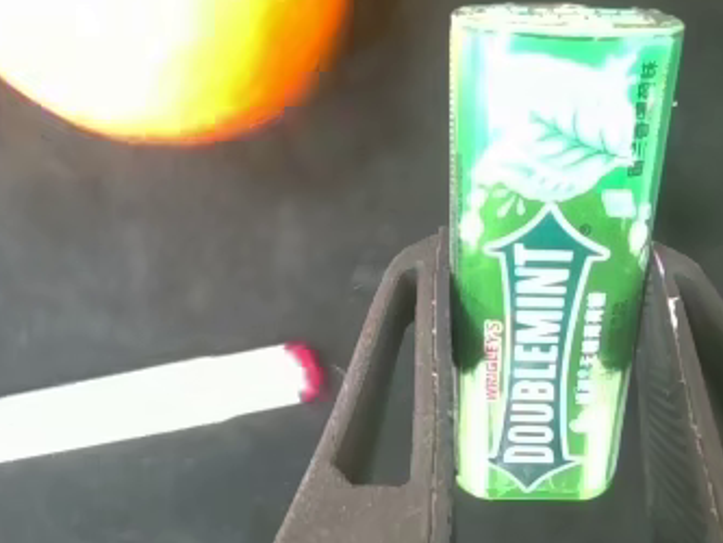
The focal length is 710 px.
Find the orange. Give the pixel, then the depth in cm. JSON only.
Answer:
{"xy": [189, 7], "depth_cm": 12.5}

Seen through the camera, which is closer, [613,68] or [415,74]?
[613,68]

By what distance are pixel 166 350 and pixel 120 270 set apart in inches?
1.07

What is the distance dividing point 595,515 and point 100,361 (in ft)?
0.529

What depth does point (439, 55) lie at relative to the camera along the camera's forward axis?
0.588 ft

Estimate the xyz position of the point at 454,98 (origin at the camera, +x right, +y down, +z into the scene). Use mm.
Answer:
(13, -23, 96)

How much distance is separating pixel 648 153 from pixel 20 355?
0.207 meters

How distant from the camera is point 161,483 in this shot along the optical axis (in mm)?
243

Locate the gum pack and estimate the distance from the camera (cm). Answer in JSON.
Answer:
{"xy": [554, 257], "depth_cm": 9.8}

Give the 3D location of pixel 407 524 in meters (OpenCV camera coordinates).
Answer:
(0.005, 0.026, 0.073)

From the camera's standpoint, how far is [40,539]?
26.1 cm

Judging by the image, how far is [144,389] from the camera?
0.222 meters

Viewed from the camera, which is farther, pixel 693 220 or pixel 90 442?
pixel 90 442

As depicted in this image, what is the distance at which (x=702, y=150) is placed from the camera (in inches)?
6.75

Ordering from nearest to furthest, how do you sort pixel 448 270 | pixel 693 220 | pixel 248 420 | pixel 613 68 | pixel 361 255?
1. pixel 613 68
2. pixel 448 270
3. pixel 693 220
4. pixel 361 255
5. pixel 248 420

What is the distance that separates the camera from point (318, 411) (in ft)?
0.727

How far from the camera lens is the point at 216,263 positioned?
212mm

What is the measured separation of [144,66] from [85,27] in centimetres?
1.0

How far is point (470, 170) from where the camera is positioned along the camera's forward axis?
0.316 ft
